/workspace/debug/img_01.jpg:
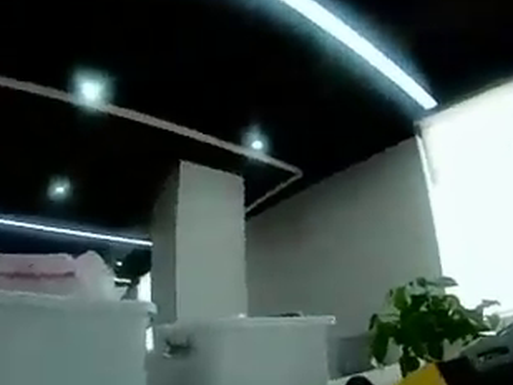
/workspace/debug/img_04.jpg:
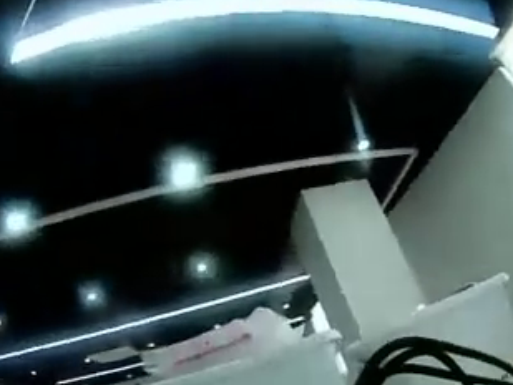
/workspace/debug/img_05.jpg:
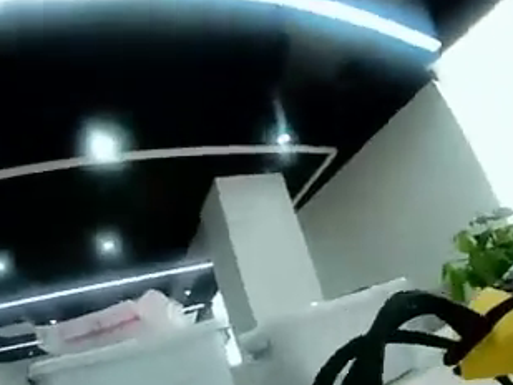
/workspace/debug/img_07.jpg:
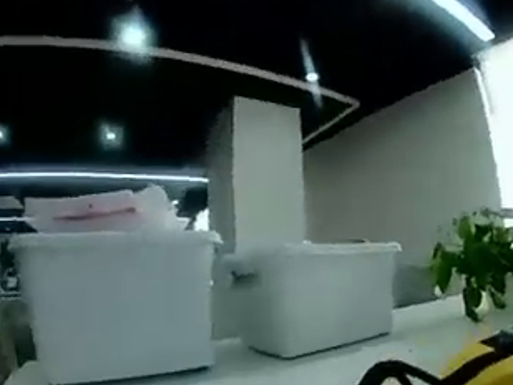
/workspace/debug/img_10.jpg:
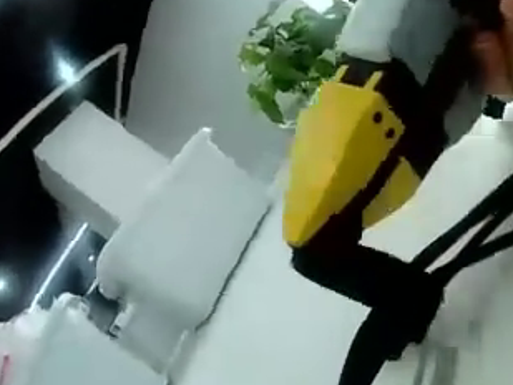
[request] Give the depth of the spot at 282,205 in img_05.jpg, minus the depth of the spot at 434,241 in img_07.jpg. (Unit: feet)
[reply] 2.4 ft
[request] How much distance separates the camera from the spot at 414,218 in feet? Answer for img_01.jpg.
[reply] about 9.1 ft
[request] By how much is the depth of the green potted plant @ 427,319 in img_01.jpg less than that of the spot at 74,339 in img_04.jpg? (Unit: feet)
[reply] 12.9 ft
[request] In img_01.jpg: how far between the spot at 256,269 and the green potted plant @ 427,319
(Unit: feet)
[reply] about 12.4 ft
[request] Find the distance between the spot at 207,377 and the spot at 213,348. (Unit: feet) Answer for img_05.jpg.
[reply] about 0.2 ft
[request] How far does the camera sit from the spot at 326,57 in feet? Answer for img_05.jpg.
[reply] about 9.0 ft
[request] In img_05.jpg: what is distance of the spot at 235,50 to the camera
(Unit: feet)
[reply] about 8.2 ft
